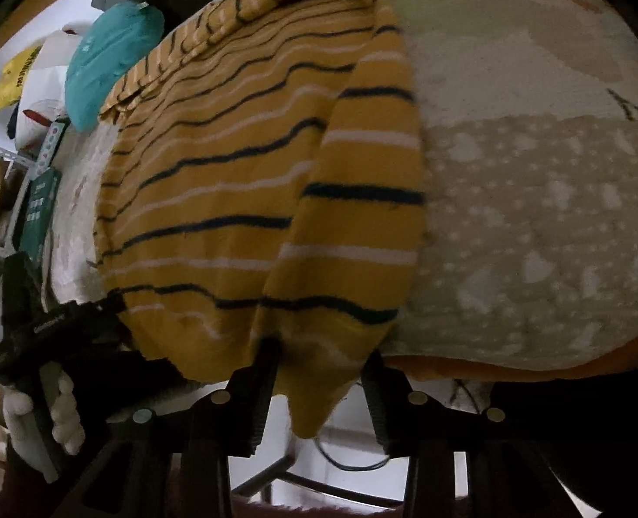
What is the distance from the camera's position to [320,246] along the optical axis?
106 millimetres

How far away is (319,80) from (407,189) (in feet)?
0.254

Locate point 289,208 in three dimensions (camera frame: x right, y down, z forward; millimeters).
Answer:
(-13, -23, 118)

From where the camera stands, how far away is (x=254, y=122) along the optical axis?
5.44 inches

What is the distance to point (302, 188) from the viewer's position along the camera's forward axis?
0.115m

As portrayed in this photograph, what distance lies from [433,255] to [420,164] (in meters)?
0.037

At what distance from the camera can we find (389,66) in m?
0.100

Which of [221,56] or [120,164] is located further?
[120,164]

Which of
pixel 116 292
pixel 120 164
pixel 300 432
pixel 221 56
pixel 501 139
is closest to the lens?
pixel 501 139

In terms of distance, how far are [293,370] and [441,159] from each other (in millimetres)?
115

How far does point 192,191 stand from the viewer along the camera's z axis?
0.506ft

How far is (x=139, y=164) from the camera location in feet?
0.701

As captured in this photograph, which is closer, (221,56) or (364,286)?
(364,286)

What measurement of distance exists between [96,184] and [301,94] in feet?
1.263

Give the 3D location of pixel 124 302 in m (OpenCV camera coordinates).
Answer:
(-0.183, 0.038, 0.203)

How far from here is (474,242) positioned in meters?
0.088

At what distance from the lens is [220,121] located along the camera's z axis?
6.15 inches

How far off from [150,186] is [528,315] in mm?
253

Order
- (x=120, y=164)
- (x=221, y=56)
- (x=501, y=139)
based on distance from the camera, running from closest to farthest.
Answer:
(x=501, y=139), (x=221, y=56), (x=120, y=164)

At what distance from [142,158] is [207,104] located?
96 millimetres

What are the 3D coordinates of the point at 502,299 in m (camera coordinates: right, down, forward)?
(0.066, 0.013, 0.079)

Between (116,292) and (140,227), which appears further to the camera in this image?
(116,292)

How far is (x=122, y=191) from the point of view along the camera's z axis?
228 millimetres
